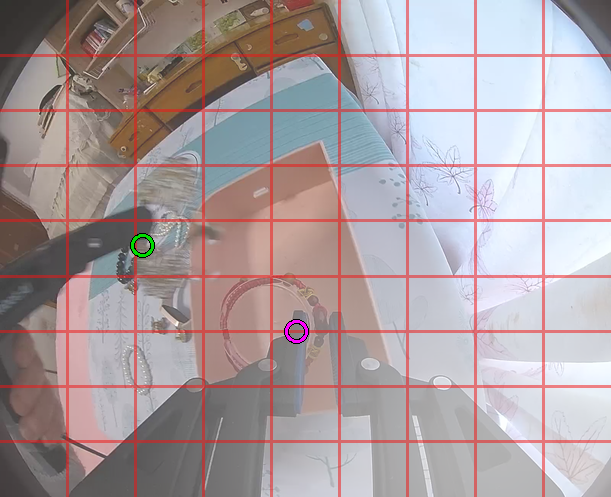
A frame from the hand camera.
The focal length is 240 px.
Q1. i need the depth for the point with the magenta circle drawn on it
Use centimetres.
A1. 9.7 centimetres.

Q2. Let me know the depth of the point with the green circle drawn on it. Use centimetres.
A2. 9.2 centimetres.

